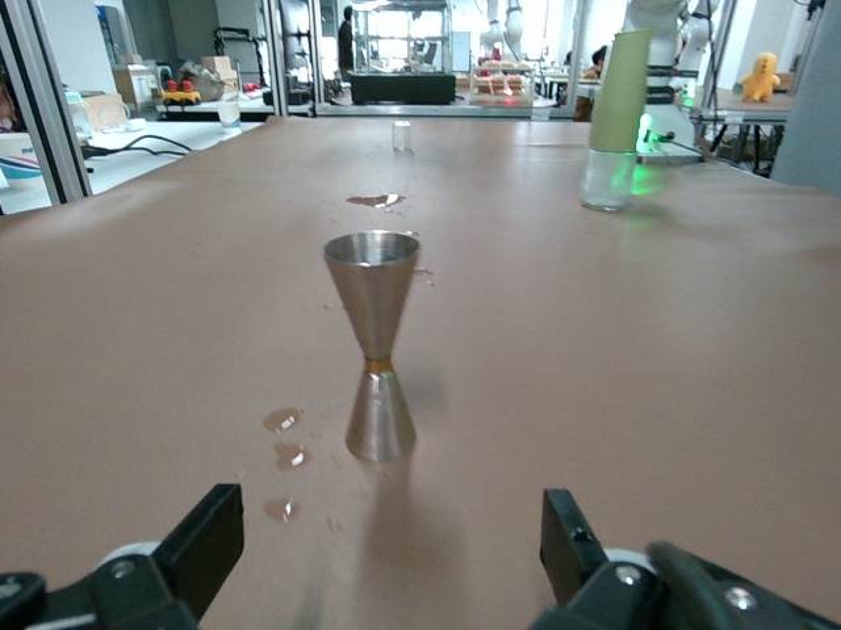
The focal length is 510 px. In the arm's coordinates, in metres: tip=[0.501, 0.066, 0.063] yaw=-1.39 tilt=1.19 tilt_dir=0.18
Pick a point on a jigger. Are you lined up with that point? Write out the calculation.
Jigger: at (375, 341)
Where the gripper would land, going straight down: below the picture
Offset right in the picture ≈ -0.014 m
Offset up in the picture ≈ 0.105 m
Picture right, in the arm's axes = (cos(yaw), sin(yaw)) = (cos(-1.39), sin(-1.39)) = (0.180, -0.984)
Picture up, in the arm's axes = (-sin(yaw), cos(yaw)) = (0.984, 0.180)
Move = offset right * picture right + offset up * picture up = -0.014 * (0.180, -0.984) + 0.105 * (0.984, 0.180) = (0.101, 0.033) m
Goal = tip + move = (0.501, 0.066) + (0.101, 0.033) = (0.602, 0.099) m
Length of the move = sqrt(0.101^2 + 0.033^2) = 0.106 m
Lined up (within 0.02 m)? 0.106 >= 0.02, so no
